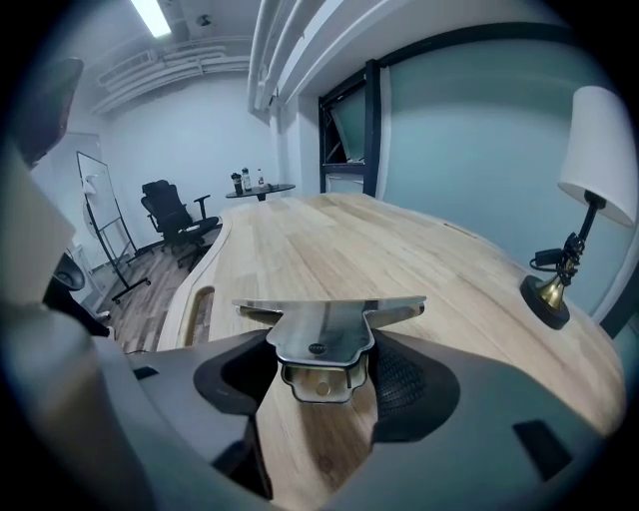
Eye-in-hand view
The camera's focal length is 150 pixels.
Q: what is the distance from camera to pixel (203,240) minus the distance to pixel (241,324)
A. 4.25 m
B. 2.01 m
C. 1.38 m
D. 2.92 m
A: C.
Q: What's the distance to pixel (326,129) from the camera position?
A. 1.54 m
B. 2.96 m
A: A.
Q: How much farther from the camera is pixel (318,189) than pixel (357,159)?
A. 0.38 m
B. 0.66 m
A: A.
Q: Relative to the camera, is pixel (290,144) nearer than pixel (402,326)?
A. Yes
B. No
A: B.
Q: Distance from pixel (402,326) to pixel (357,159)?
A. 1.95 m
B. 3.16 m
A: A.
Q: Measure the straight-line distance from pixel (326,129) to pixel (290,144).
A. 0.31 m
B. 0.15 m
C. 0.63 m
A: C.
